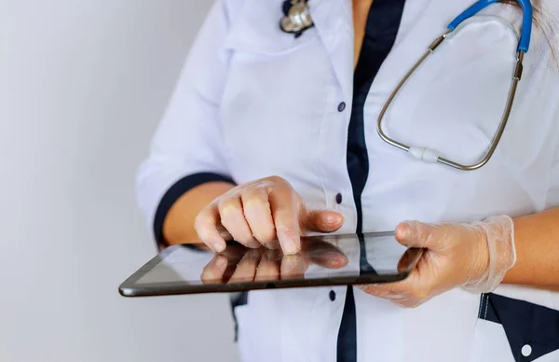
Relative to the camera, the digital tablet sits at a depth of 69.1 cm.
The distance separating the digital tablet at (276, 266) and the spot at (356, 132) is roughly 21.1 cm.
The z-distance from the camera to the transparent latex glove at (452, 258) is 74.7 cm.
The spot at (455, 130) has a depth from the camera of 81.5 cm.
Seen from the camera, the spot at (356, 132) lies at a depth of 85.5 cm.
The depth of the spot at (524, 112) is 80.6 cm.
The camera is separated from the spot at (307, 138) by 89.2 cm.
Going straight from the transparent latex glove at (452, 258) to the spot at (455, 130) covers 12.9 cm.
